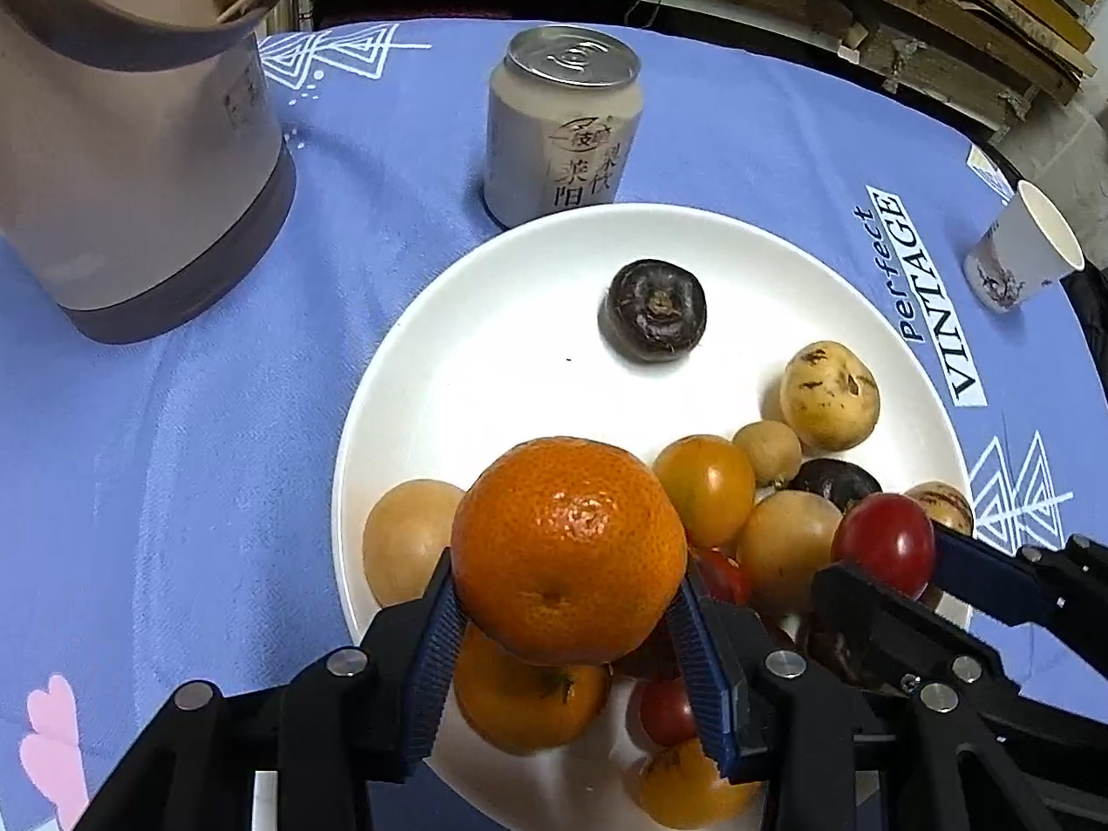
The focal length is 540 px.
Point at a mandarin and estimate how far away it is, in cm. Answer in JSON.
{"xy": [567, 541], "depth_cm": 9.1}
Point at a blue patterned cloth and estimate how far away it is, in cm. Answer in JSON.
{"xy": [122, 514], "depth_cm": 16.8}
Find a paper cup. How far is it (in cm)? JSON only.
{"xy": [1013, 266], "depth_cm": 26.2}
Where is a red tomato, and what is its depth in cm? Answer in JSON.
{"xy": [882, 534], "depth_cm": 11.8}
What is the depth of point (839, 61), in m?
0.963
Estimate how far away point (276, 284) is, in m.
0.220
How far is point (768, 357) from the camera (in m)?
0.235
